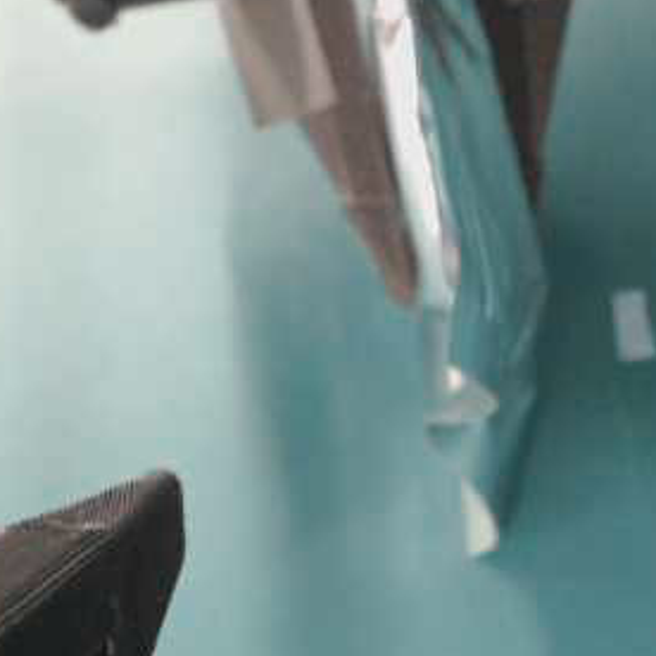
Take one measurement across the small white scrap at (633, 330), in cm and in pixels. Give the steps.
True span ≈ 1.9 cm
Edges: (627, 292), (639, 362)
Span in the image = √((639 - 627)² + (362 - 292)²) = 71 px
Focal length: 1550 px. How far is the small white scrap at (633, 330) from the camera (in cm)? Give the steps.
Distance from the camera = focal length × true span / span in the image = 1550 × 1.9 / 71 = 41.5 cm
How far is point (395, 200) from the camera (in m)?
0.328
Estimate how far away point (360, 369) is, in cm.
39.5
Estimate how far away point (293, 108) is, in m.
0.319
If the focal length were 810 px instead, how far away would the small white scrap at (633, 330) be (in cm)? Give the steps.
Distance from the camera = focal length × true span / span in the image = 810 × 1.9 / 71 = 21.7 cm
